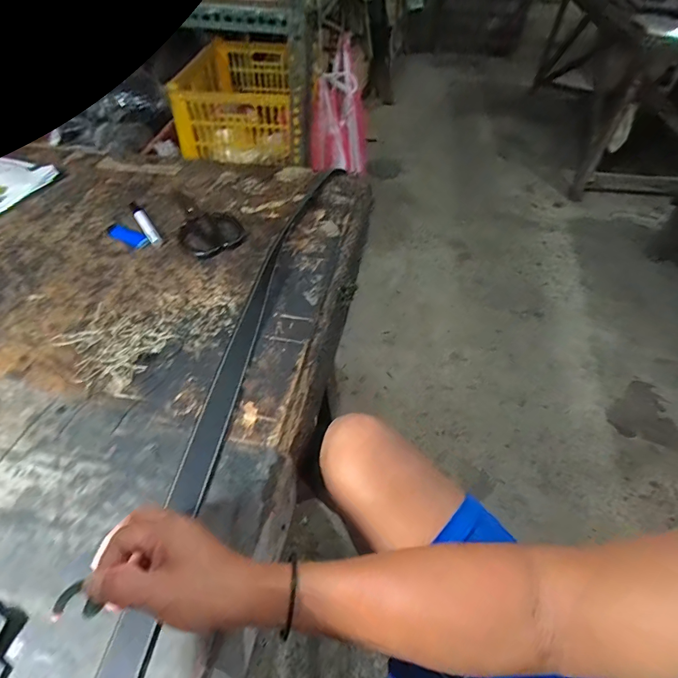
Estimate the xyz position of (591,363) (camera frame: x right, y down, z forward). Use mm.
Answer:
(914, 89, 1469)

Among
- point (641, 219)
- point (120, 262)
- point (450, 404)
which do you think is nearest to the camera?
point (120, 262)

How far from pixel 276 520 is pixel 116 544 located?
0.148 meters

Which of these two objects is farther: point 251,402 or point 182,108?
point 182,108

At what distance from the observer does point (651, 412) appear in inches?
53.11

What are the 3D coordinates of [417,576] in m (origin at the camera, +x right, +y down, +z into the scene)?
(0.058, 0.176, 0.301)

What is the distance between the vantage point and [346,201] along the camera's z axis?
0.737 metres

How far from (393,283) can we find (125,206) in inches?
48.92

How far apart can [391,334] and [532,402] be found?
1.741ft

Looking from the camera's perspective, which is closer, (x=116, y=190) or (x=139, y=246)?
(x=139, y=246)

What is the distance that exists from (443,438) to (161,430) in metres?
1.003

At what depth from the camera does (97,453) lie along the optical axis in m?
0.430

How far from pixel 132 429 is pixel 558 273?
1956mm

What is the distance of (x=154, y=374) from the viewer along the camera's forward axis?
1.634 feet

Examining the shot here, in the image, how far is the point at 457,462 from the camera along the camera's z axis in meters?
1.228

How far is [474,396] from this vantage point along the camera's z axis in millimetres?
1383

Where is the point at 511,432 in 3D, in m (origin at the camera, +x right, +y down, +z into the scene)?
(0.553, 0.300, 1.305)

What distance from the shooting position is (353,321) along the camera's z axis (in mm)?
1467

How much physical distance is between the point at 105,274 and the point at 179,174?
0.309 metres

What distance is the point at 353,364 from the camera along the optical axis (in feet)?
4.684

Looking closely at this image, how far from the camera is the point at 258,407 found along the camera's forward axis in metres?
0.467

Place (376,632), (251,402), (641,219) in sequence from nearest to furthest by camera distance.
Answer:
(376,632)
(251,402)
(641,219)

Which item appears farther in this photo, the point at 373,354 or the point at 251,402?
the point at 373,354
